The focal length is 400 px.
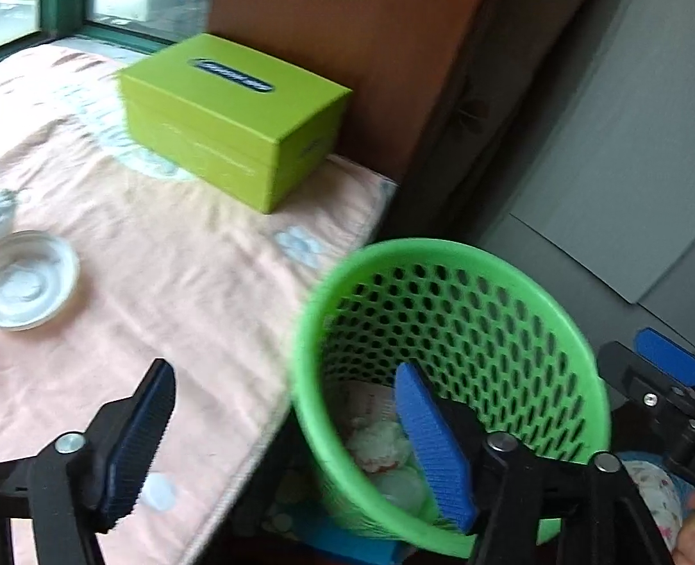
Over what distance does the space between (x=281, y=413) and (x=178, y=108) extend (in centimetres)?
27.8

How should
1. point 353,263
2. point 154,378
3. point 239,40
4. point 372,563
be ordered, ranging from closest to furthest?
point 154,378, point 353,263, point 372,563, point 239,40

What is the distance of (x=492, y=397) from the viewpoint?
1.338 ft

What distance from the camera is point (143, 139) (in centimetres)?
36.8

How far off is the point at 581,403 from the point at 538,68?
57.4cm

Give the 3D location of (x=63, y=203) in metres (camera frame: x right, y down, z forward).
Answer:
(-0.261, -0.073, 0.292)

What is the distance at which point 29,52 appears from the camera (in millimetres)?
448

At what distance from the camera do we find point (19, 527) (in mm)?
137

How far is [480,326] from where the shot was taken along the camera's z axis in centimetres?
39.7

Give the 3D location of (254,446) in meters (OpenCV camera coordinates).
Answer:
(-0.056, 0.104, 0.229)

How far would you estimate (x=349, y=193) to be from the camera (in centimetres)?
41.5

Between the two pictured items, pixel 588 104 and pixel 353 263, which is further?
pixel 588 104

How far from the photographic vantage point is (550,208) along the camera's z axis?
2.085ft

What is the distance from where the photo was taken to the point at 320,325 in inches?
10.75

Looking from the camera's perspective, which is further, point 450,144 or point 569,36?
point 450,144

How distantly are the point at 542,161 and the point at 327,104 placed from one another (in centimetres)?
42.8

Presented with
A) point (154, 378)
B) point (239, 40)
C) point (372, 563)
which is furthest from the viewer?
point (239, 40)

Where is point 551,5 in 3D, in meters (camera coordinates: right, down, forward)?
(0.370, -0.449, 0.478)

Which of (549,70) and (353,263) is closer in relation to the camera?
(353,263)

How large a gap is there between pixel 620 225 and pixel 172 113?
72.4 cm

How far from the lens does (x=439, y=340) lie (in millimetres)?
427

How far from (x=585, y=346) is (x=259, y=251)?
0.305 metres

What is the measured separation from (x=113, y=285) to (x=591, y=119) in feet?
2.224
